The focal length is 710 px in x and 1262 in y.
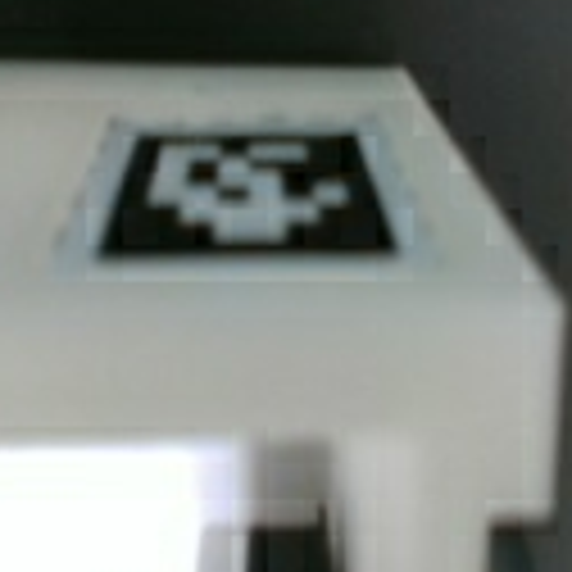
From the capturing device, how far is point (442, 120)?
0.083 metres

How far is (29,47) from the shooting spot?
0.079m

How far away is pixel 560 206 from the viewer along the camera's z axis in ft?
0.282

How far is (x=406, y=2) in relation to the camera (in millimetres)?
80

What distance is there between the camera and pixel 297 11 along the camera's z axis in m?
0.080

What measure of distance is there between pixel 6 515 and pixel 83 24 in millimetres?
30

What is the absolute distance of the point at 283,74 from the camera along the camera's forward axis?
8.0cm

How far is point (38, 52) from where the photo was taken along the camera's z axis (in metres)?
0.080

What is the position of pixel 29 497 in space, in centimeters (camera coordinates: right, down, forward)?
(-2.5, 1.2, 7.2)

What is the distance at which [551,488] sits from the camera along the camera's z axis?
9.3 cm

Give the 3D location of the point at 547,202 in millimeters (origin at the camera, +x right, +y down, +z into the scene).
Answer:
(32, -6, 86)

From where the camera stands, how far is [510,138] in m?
0.084

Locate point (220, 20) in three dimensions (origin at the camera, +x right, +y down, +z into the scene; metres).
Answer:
(-0.007, -0.017, 0.080)
